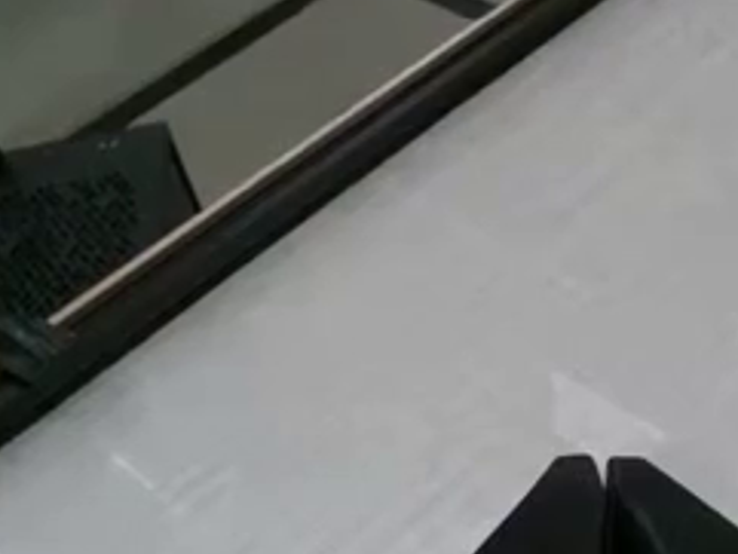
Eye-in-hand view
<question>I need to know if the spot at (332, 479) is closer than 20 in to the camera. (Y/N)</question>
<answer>Y</answer>
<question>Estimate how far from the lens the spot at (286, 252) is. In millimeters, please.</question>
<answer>450 mm</answer>
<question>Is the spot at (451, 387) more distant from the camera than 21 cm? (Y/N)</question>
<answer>Y</answer>
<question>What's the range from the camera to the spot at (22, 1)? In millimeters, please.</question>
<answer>2005 mm</answer>
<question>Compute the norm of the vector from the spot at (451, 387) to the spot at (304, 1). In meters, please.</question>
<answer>1.589 m</answer>
